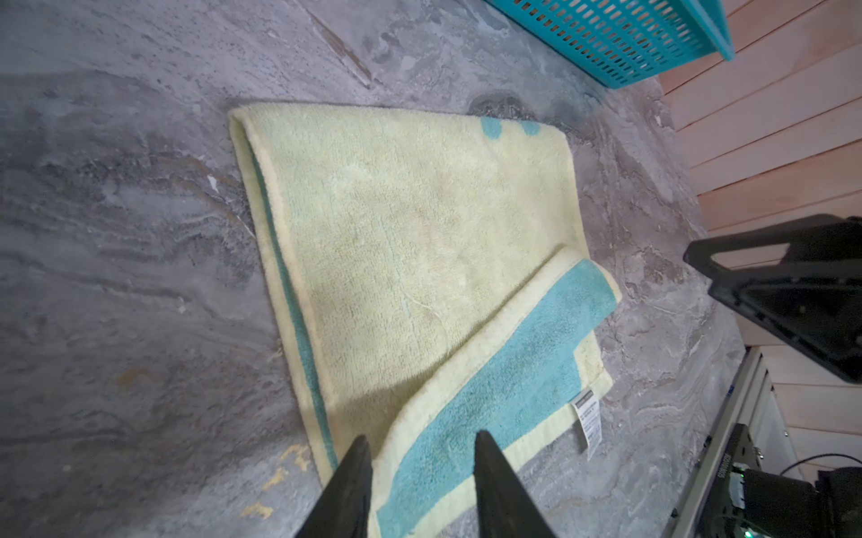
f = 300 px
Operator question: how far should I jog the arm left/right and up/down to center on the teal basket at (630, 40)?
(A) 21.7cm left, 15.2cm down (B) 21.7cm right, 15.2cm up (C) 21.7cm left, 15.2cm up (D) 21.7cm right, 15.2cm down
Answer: B
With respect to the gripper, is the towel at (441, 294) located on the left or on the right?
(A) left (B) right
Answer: B
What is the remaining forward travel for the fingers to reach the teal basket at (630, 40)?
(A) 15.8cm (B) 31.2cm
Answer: B
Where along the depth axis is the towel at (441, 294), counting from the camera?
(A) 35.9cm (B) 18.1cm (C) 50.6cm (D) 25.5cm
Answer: B
